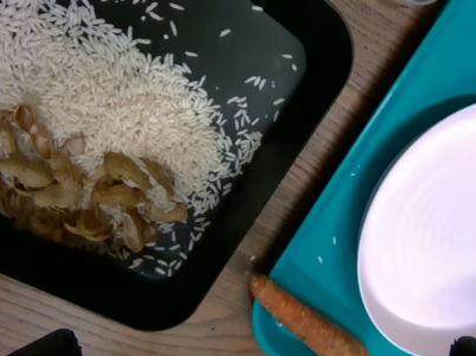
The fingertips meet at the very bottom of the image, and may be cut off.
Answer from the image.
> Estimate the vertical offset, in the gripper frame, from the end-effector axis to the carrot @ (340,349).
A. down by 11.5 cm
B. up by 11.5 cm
A
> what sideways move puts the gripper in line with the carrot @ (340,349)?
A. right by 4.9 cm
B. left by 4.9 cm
A
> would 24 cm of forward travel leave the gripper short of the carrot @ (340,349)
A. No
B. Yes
A
